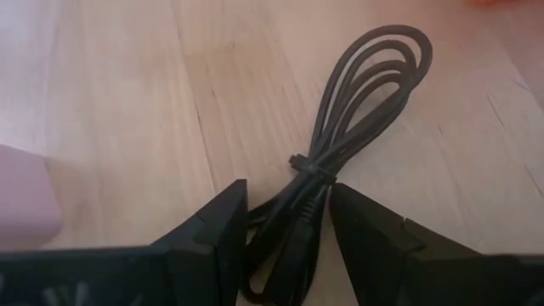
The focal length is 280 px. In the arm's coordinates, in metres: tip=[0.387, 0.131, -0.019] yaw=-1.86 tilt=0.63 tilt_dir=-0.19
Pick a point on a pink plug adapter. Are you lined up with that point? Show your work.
Pink plug adapter: at (31, 216)
Spot straight below the gripper: (298, 199)
Error right in the image ≈ -0.089 m
Error up in the image ≈ -0.008 m
Image right, in the arm's axes = (cos(yaw), sin(yaw)) = (cos(-1.86), sin(-1.86)) = (-0.285, -0.958)
Image up, in the arm's axes = (-sin(yaw), cos(yaw)) = (0.958, -0.285)
Move = error right × image right + error up × image up = -0.089 × (-0.285, -0.958) + (-0.008) × (0.958, -0.285) = (0.018, 0.088) m
Target = tip + move = (0.387, 0.131) + (0.018, 0.088) = (0.405, 0.219) m
Length of the move = √(0.018² + 0.088²) = 0.090 m
Lined up (within 0.02 m)? 0.090 ≥ 0.02, so no
